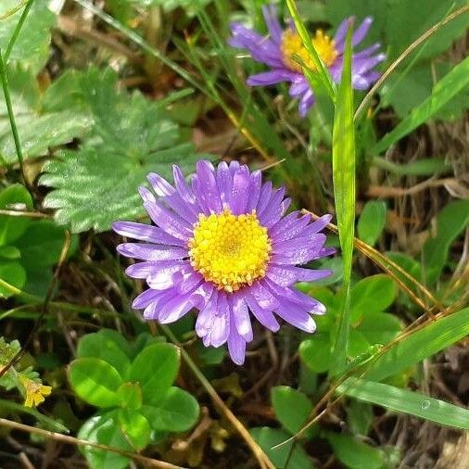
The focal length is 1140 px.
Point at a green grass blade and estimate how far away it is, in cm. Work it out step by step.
Position in the image: (345, 195)
Edges: (339, 370), (350, 28)
Apparent size = √((350 − 339)² + (370 − 28)²) = 342 px
Real size ≈ 5.4 cm
Depth = focal length × real size ÷ apparent size = 1140 × 5.4 ÷ 342 = 18.0 cm
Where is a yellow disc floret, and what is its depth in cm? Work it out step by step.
Position in the image: (230, 249)
Edges: (194, 234), (266, 265)
Apparent size = √((266 − 194)² + (265 − 234)²) = 78 px
Real size ≈ 1.4 cm
Depth = focal length × real size ÷ apparent size = 1140 × 1.4 ÷ 78 = 20.5 cm
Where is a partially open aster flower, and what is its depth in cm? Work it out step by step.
Position in the image: (224, 255)
Edges: (117, 221), (324, 309)
Apparent size = √((324 − 117)² + (309 − 221)²) = 225 px
Real size ≈ 3.8 cm
Depth = focal length × real size ÷ apparent size = 1140 × 3.8 ÷ 225 = 19.3 cm
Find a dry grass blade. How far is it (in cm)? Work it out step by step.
Position in the image: (391, 271)
Edges: (304, 209), (441, 308)
Apparent size = √((441 − 304)² + (308 − 209)²) = 169 px
Real size ≈ 3.0 cm
Depth = focal length × real size ÷ apparent size = 1140 × 3.0 ÷ 169 = 20.2 cm
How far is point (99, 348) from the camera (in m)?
0.203
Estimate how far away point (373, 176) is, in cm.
24.0
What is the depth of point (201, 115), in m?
0.247
